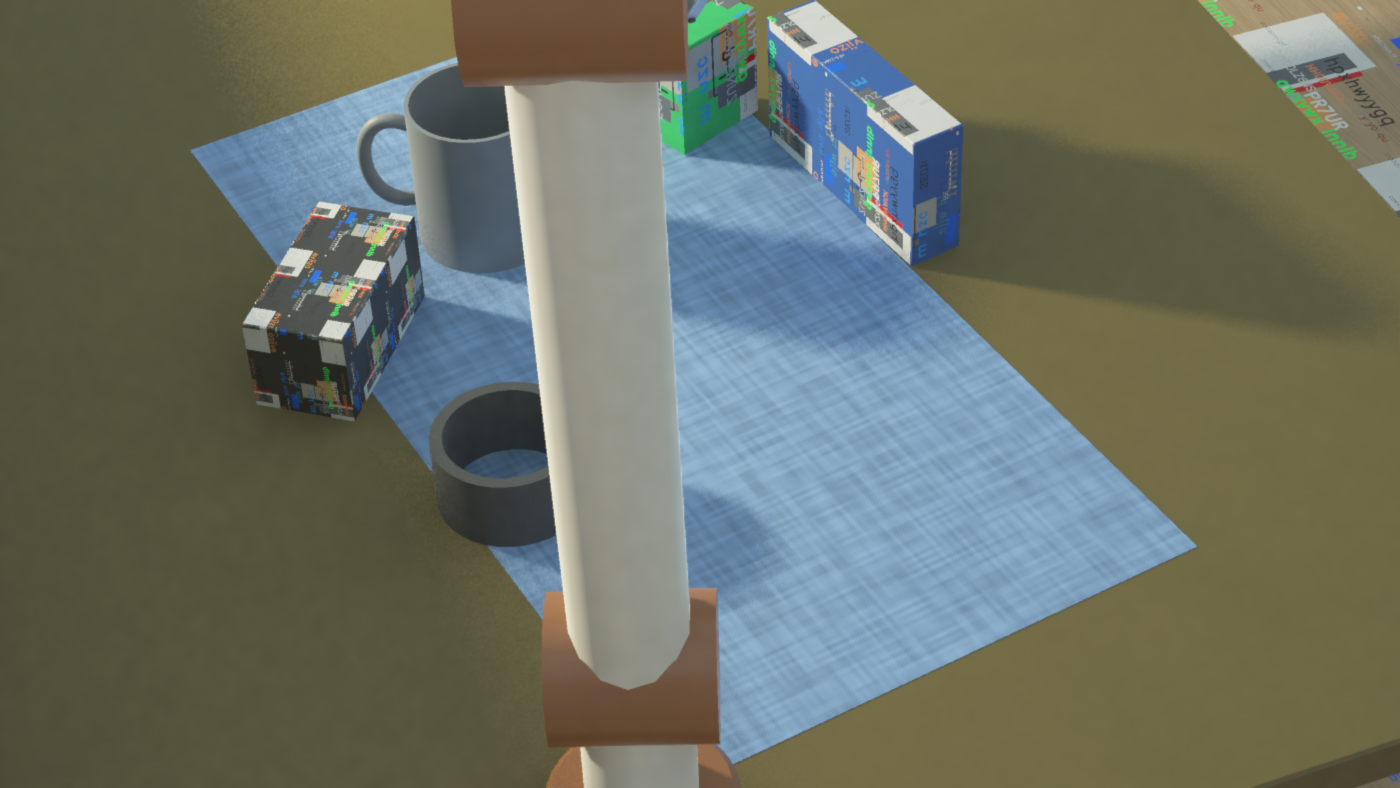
- Report the depth value at pixel (506, 723). In metres, please.
- About 1.51 meters
- If I drew a straight line from the box at (334, 311) to pixel (176, 683), how long would it be? In metres, please.
- About 0.26 meters
- Looking at this photo, what's the depth of the mug at (455, 172)? In metres, please.
- About 1.75 meters
- I'm checking: the box at (334, 311) further than 3 meters from the camera? True or false?
- False
